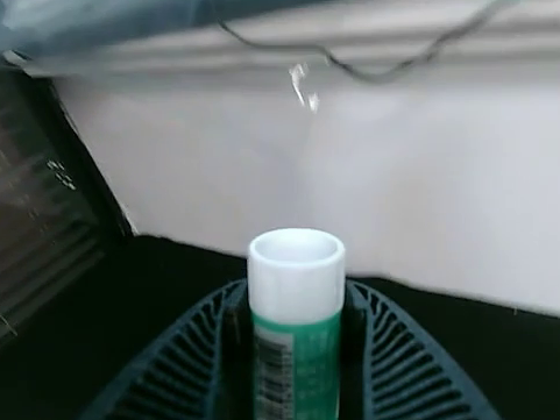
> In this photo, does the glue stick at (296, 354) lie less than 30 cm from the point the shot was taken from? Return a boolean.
true
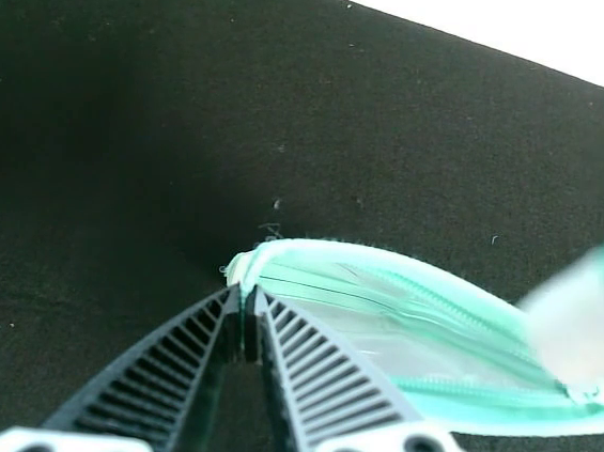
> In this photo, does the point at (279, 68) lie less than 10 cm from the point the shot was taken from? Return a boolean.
false
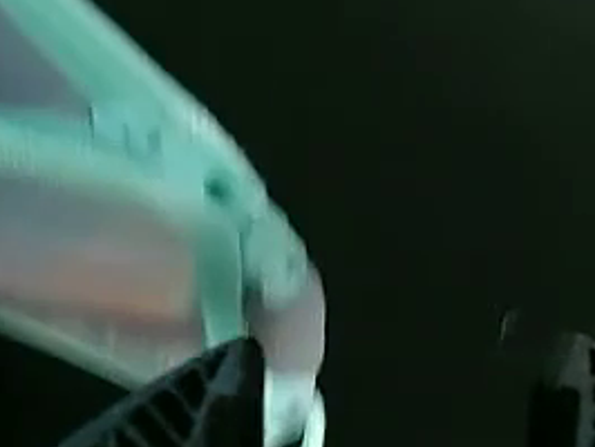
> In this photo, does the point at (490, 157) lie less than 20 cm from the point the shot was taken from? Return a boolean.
false
